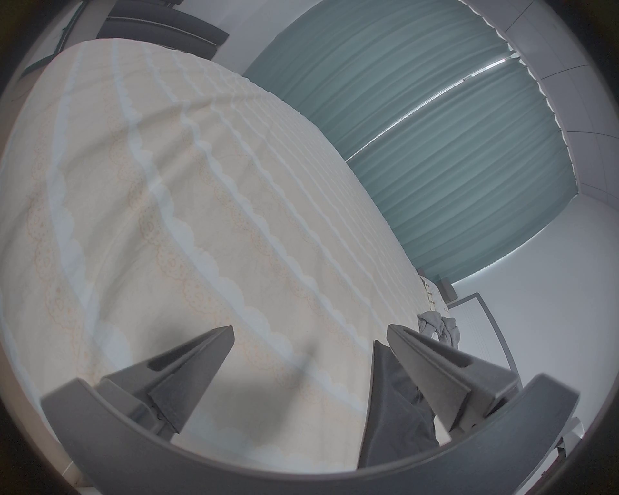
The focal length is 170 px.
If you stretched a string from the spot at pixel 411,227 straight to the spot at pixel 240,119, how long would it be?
Somewhere around 1.645 meters.
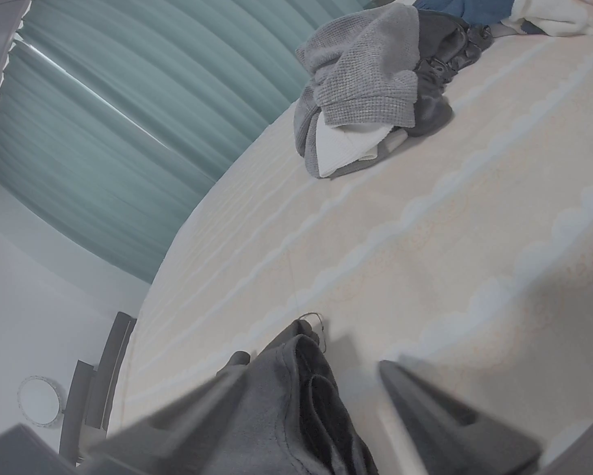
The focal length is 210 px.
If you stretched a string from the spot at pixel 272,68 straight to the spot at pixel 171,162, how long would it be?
Somewhere around 0.952 meters.
